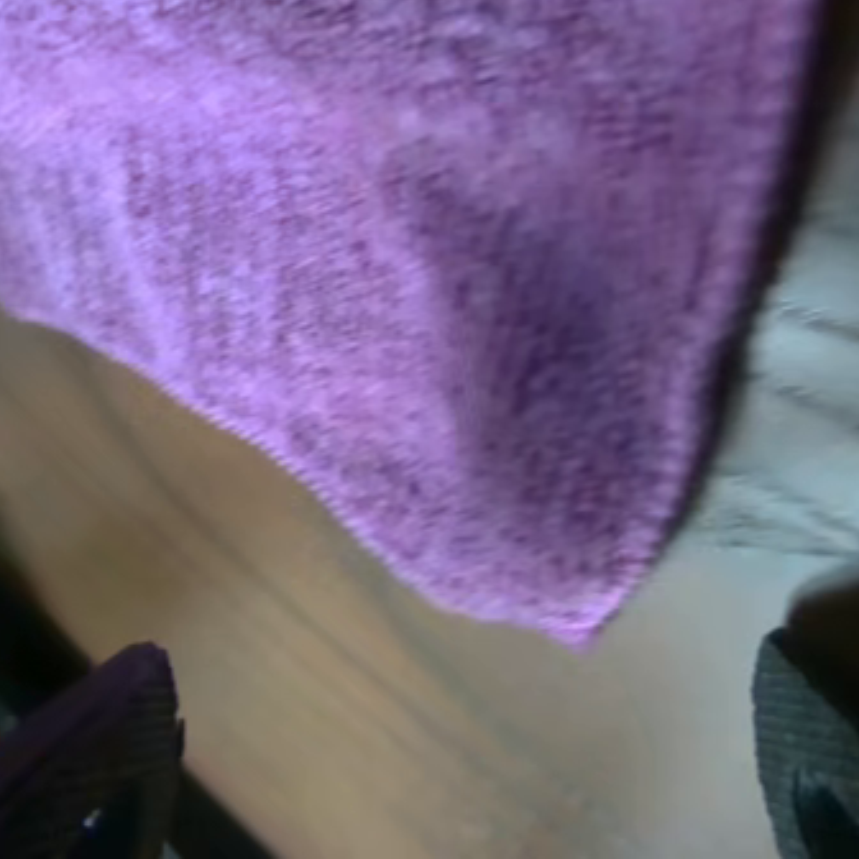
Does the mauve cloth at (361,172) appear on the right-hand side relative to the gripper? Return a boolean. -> false
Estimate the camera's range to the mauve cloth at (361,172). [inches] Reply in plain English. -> The distance from the camera to the mauve cloth at (361,172) is 4.0 in.
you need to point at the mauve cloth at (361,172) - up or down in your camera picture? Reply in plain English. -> Per the wrist feed, pointing the jaws at the mauve cloth at (361,172) needs a move up.
